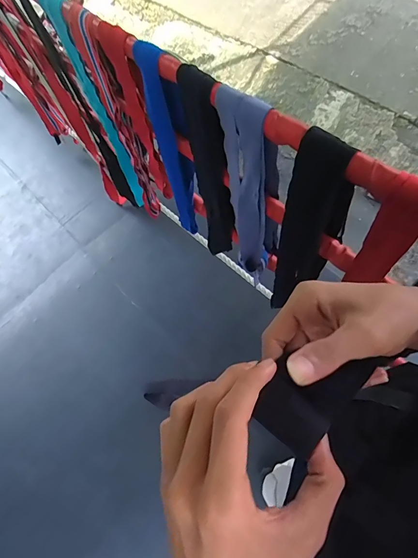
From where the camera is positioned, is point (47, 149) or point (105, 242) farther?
point (47, 149)

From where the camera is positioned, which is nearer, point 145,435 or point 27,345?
point 145,435

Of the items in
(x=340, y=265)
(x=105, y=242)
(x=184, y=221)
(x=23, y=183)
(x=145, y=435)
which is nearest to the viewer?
(x=340, y=265)

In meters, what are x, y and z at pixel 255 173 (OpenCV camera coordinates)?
(0.087, -0.195, 0.661)

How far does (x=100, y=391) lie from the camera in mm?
1490

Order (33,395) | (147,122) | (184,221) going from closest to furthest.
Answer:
(147,122) < (184,221) < (33,395)

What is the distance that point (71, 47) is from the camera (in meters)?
0.92

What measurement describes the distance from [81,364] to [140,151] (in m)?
0.96

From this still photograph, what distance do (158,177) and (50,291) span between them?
98.2 centimetres

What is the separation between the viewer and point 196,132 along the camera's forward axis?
0.74 metres

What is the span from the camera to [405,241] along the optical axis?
0.49 meters

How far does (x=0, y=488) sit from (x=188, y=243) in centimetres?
122.9

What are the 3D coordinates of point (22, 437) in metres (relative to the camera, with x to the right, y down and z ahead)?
(-0.757, 0.643, 1.447)

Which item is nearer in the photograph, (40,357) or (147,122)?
(147,122)

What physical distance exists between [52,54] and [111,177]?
0.59 meters

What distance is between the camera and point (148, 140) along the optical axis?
0.95 meters

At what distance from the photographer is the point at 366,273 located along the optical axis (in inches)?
22.86

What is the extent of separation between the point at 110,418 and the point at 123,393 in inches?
4.16

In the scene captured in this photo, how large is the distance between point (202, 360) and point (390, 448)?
1.11 m

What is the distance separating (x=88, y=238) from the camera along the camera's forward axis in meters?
1.87

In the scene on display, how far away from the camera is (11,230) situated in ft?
6.36

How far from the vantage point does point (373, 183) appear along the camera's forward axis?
1.554ft

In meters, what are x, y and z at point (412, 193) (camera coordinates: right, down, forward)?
(0.252, -0.105, 0.439)
